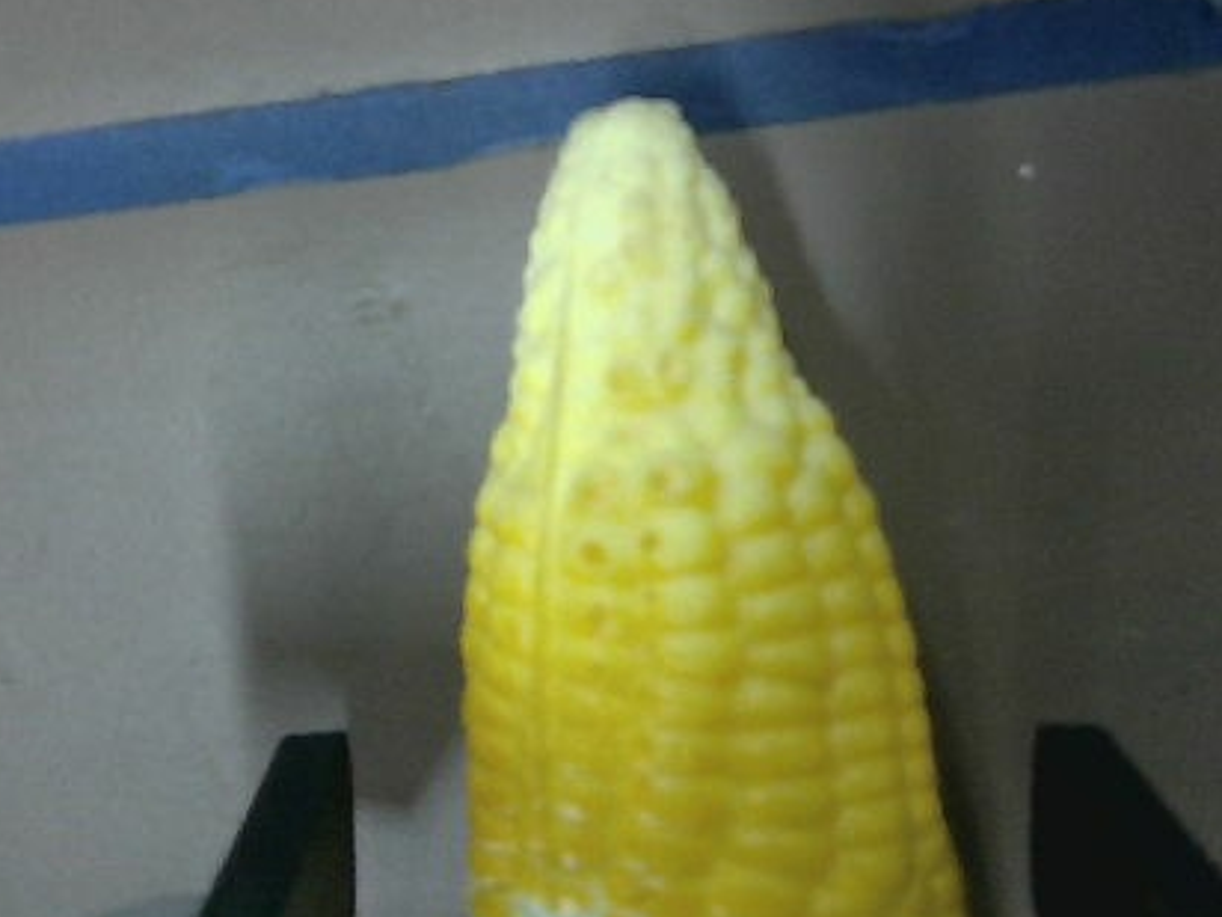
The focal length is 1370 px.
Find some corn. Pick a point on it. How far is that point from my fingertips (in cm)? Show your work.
Where the fingertips would meet: pixel (683, 785), depth ≈ 16.0 cm
Corn: pixel (710, 823), depth ≈ 11.9 cm
Ahead = object depth − fingertip depth = 11.9 − 16.0 = -4.1 cm
Right of the fingertips ≈ -0.1 cm
Down from the fingertips ≈ -1.2 cm
Total distance = √(ahead² + right² + down²) = √((-4.1)² + (-0.1)² + (-1.2)²) = 4.3 cm
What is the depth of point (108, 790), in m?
0.163
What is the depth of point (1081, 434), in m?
0.150
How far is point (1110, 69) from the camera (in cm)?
14.8
